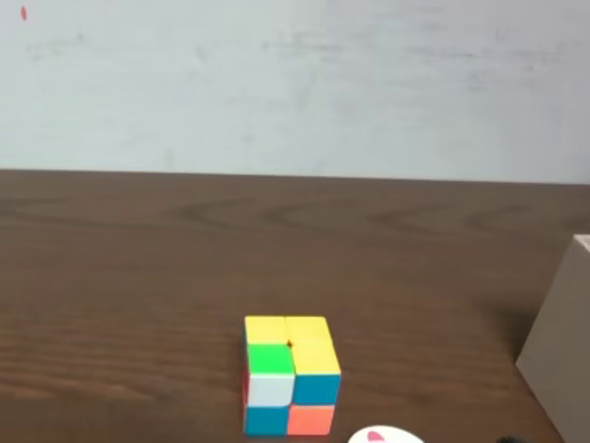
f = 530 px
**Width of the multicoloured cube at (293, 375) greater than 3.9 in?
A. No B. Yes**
A.

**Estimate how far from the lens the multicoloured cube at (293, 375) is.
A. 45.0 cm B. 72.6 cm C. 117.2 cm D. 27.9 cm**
D.

